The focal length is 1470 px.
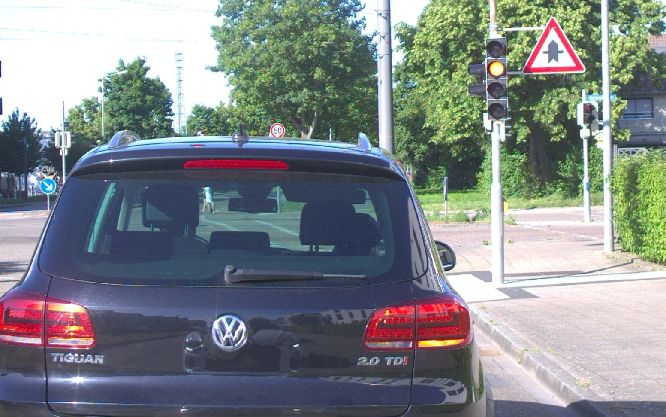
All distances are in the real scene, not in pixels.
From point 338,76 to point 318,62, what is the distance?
139cm

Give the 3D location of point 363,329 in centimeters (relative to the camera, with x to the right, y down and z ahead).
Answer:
(10, 38, 469)

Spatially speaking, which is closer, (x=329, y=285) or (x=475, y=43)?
(x=329, y=285)

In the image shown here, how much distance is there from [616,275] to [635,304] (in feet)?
13.8

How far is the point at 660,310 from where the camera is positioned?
49.4ft

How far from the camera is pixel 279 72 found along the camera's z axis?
221 ft

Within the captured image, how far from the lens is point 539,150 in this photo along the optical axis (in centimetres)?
5894

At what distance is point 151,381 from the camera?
15.4ft

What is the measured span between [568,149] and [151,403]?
161 feet

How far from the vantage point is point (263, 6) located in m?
68.3

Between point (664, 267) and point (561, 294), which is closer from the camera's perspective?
point (561, 294)

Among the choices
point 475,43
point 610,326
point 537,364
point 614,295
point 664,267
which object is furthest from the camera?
point 475,43

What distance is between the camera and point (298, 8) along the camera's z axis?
65.8m

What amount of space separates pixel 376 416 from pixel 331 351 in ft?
0.81

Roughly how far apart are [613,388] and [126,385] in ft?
19.1

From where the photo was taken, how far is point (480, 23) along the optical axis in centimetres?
4868

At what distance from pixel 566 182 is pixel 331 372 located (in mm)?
48216

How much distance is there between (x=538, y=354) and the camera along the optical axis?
11.9 meters

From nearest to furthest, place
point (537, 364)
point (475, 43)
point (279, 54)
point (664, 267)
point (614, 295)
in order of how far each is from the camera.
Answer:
point (537, 364) → point (614, 295) → point (664, 267) → point (475, 43) → point (279, 54)

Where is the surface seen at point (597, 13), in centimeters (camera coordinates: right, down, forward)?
(894, -655, 4969)

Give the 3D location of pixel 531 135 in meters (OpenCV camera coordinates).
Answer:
(6.70, -2.45, 49.55)

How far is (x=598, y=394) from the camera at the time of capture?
383 inches

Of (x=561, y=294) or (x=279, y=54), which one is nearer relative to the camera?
(x=561, y=294)
